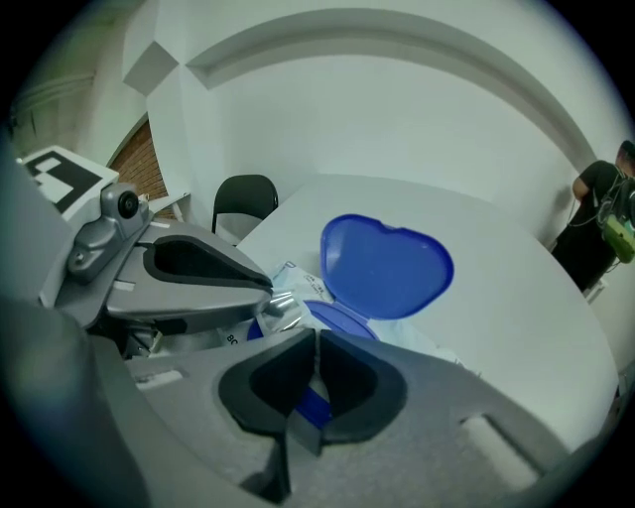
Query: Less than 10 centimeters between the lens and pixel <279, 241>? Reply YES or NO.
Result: NO
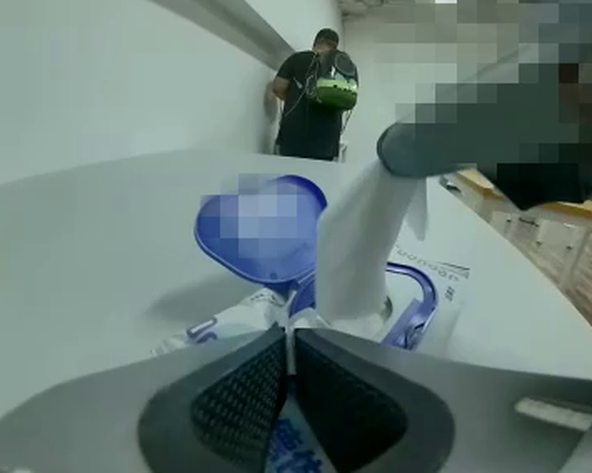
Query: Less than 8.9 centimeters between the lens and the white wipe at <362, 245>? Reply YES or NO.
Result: NO
